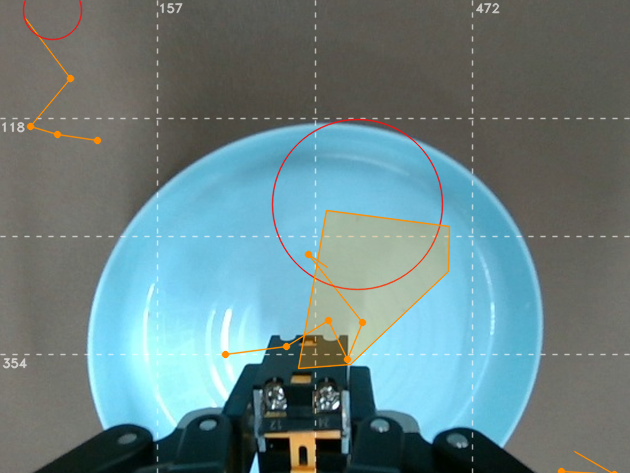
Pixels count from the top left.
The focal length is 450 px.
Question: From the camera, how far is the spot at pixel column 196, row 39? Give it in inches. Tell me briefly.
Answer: The camera is 6.8 inches from the spot at pixel column 196, row 39.

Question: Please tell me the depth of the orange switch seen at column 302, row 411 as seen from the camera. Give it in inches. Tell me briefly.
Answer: Looks like 5.0 inches.

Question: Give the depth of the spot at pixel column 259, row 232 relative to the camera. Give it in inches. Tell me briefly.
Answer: 7.2 inches, roughly.

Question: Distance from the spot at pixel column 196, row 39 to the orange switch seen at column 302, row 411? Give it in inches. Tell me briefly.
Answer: My estimate is 5.5 inches.

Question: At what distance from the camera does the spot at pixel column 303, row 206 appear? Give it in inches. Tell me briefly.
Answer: Somewhere near 7.2 inches.

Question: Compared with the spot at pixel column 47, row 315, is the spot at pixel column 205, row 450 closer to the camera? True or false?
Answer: true

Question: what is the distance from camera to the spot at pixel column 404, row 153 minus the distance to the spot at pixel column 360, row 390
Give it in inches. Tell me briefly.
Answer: 1.4 inches behind.

